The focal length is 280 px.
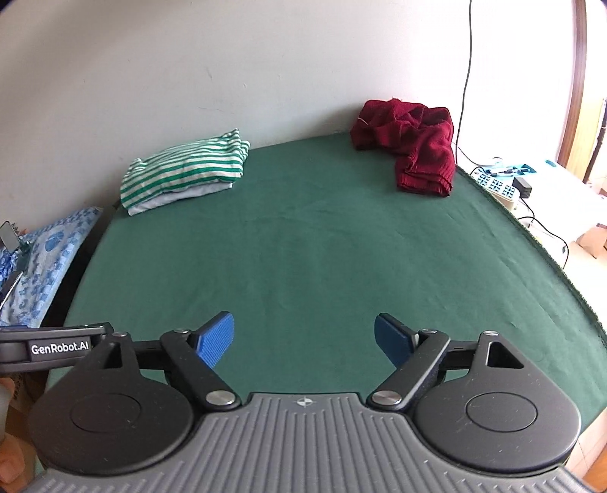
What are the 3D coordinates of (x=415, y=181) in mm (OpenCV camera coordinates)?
(200, -126, 489)

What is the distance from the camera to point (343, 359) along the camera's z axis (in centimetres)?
27.6

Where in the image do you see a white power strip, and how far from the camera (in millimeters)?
(499, 190), 649 millimeters

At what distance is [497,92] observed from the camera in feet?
2.299

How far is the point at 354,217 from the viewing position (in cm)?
44.9

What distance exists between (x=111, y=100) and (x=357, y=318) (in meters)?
0.763

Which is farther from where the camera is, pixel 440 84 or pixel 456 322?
pixel 440 84

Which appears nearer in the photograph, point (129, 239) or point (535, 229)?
point (129, 239)

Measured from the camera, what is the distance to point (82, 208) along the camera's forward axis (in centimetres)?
68.4

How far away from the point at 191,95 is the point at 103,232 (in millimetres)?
526

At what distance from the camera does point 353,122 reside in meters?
0.724

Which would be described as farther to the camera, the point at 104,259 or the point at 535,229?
the point at 535,229

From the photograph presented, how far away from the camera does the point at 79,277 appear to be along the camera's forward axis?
616mm

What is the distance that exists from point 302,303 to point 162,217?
0.355 m

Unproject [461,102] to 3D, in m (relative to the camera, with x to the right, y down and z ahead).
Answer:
(0.490, -0.471, 0.718)

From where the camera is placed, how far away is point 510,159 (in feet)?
2.804

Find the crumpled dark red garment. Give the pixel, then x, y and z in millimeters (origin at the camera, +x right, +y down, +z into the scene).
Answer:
[412,152], at (210, -197, 522)

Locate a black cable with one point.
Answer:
(468, 75)

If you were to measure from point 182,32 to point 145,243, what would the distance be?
0.505 meters

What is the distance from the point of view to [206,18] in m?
0.467
